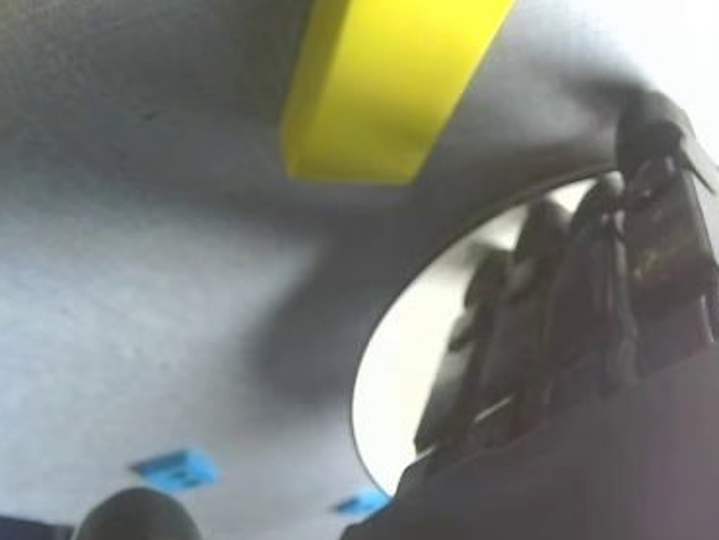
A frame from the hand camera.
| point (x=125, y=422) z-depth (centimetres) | 26.7 |
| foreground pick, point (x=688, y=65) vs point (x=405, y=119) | point (x=405, y=119) |
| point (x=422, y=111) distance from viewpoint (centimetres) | 13.6 |
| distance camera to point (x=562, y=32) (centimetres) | 14.8 |
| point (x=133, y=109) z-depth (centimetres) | 14.1 |
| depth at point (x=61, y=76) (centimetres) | 13.2 |
